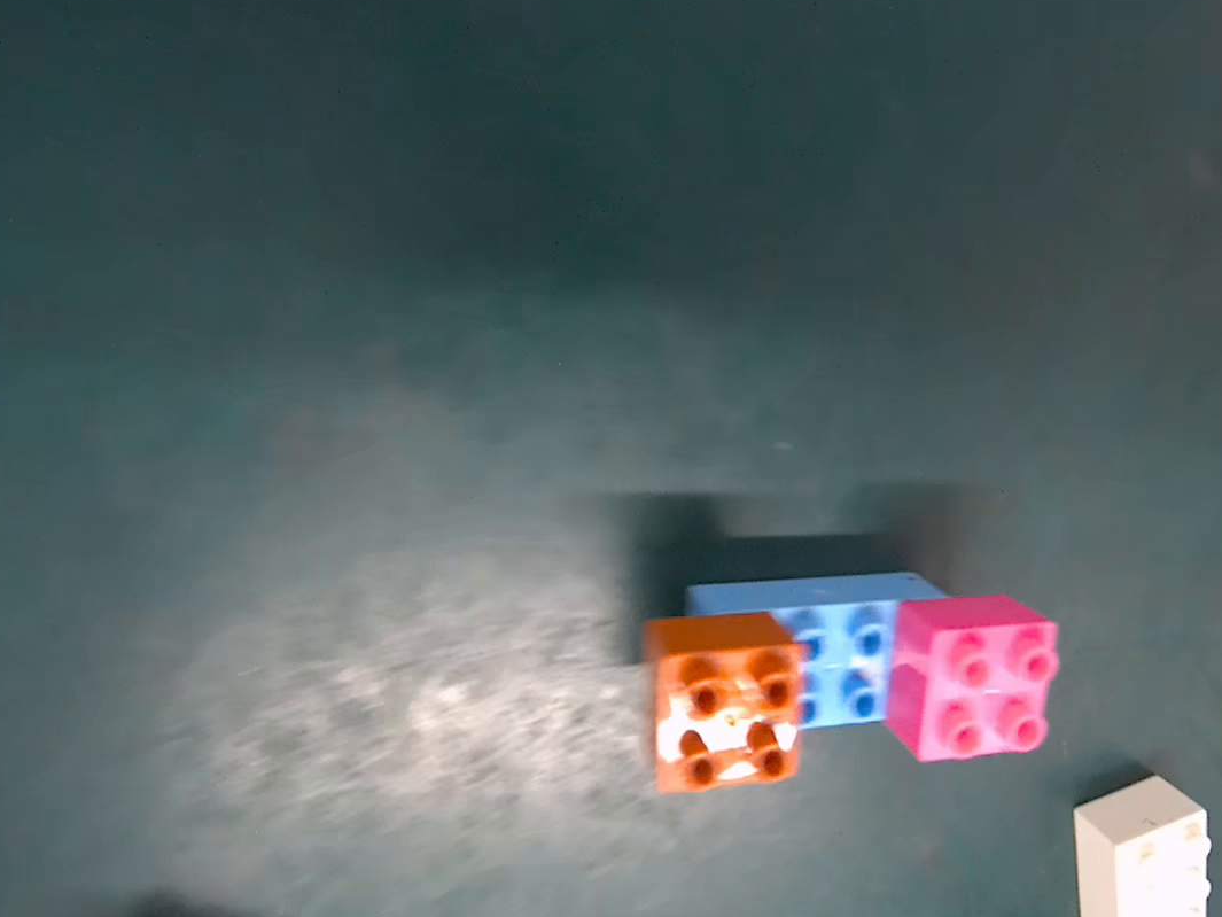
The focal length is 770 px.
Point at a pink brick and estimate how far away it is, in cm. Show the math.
Pixel: (979, 649)
Edge pixels: (890, 681), (1054, 675)
Apparent size = sqrt((1054 - 890)**2 + (681 - 675)**2) = 164 px
Actual size ~ 3.8 cm
Depth = focal length * actual size / apparent size = 770 * 3.8 / 164 = 17.8 cm
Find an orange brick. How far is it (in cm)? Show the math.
Pixel: (725, 662)
Edge pixels: (721, 617), (734, 785)
Apparent size = sqrt((734 - 721)**2 + (785 - 617)**2) = 169 px
Actual size ~ 3.5 cm
Depth = focal length * actual size / apparent size = 770 * 3.5 / 169 = 15.9 cm
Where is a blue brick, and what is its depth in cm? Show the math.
Pixel: (841, 615)
Edge pixels: (815, 579), (825, 726)
Apparent size = sqrt((825 - 815)**2 + (726 - 579)**2) = 147 px
Actual size ~ 3.4 cm
Depth = focal length * actual size / apparent size = 770 * 3.4 / 147 = 17.8 cm
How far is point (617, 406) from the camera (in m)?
0.180
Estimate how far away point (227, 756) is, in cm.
18.5
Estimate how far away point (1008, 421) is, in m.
0.201
